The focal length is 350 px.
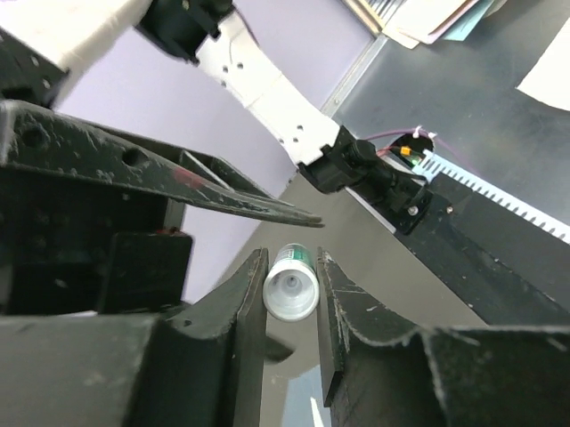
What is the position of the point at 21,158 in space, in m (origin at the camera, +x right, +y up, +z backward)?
(-0.090, 0.019, -0.116)

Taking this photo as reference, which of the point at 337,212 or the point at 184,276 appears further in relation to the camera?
the point at 337,212

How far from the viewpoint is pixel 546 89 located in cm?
40.6

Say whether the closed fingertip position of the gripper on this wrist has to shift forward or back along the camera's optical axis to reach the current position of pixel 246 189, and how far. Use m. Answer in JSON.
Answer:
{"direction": "forward", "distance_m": 0.031}

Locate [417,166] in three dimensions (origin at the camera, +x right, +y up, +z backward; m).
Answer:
(0.195, 0.072, -0.530)

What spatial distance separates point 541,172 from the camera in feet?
1.27

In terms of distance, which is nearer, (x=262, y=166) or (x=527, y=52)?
(x=527, y=52)

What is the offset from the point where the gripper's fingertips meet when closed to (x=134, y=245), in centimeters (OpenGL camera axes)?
(-7.7, 0.3, -2.0)

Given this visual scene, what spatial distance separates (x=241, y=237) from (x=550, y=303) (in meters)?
0.65

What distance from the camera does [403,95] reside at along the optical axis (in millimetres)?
611

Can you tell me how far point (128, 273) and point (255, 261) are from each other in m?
0.08

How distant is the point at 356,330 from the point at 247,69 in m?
0.39

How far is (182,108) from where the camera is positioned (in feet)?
2.28

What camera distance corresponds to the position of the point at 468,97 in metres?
0.50

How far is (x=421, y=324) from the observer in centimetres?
42.8

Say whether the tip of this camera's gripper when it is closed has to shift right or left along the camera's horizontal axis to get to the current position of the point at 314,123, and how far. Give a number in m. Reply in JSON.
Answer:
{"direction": "right", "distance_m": 0.031}

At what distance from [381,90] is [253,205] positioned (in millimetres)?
598

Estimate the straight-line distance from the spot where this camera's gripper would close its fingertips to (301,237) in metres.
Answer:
0.53

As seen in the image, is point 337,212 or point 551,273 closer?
point 551,273

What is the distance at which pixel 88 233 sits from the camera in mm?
151

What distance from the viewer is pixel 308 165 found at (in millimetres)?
469

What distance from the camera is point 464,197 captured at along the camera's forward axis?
1.463 ft

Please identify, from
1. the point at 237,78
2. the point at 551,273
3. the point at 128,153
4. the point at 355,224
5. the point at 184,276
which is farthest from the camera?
the point at 355,224

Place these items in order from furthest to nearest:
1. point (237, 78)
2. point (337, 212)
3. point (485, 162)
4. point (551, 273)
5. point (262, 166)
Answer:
point (262, 166) > point (337, 212) > point (485, 162) > point (237, 78) > point (551, 273)

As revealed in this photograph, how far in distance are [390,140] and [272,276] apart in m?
0.53

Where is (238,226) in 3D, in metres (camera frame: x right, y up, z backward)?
(-0.126, -0.031, -0.860)

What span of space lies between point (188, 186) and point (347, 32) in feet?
2.33
